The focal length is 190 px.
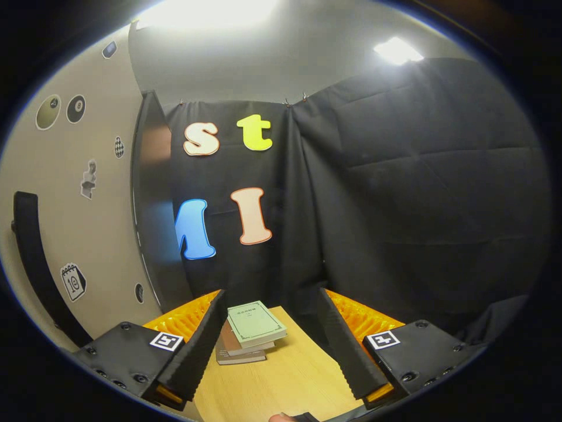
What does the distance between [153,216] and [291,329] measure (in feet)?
2.092

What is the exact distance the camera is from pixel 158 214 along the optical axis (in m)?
0.420

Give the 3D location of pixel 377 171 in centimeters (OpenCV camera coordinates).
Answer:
(38.2, -17.7, 65.3)

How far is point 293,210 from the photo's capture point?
90.2 cm

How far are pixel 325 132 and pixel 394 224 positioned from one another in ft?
1.865

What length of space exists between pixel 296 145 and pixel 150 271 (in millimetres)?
926

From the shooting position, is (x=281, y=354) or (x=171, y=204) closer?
(x=281, y=354)

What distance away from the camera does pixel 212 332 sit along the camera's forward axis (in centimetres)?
9.2

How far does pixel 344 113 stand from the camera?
2.384ft

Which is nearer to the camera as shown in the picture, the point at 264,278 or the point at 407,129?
the point at 407,129

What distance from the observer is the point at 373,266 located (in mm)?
684

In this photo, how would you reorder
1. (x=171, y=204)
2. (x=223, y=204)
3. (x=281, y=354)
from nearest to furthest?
1. (x=281, y=354)
2. (x=171, y=204)
3. (x=223, y=204)

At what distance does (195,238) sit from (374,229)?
748 millimetres

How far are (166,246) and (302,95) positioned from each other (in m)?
1.227

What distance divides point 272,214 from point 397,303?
75.0cm

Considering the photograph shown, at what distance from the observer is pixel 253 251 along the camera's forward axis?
0.842m

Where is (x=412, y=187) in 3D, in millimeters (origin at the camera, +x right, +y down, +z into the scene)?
(477, -100, 553)

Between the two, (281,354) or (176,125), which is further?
(176,125)

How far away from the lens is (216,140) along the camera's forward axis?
82.7 cm

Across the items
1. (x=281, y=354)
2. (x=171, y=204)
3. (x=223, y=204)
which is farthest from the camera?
(x=223, y=204)

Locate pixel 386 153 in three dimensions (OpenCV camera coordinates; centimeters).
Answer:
(41.2, -25.2, 61.4)

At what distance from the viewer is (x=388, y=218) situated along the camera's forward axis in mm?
640

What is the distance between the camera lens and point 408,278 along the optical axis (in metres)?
0.568
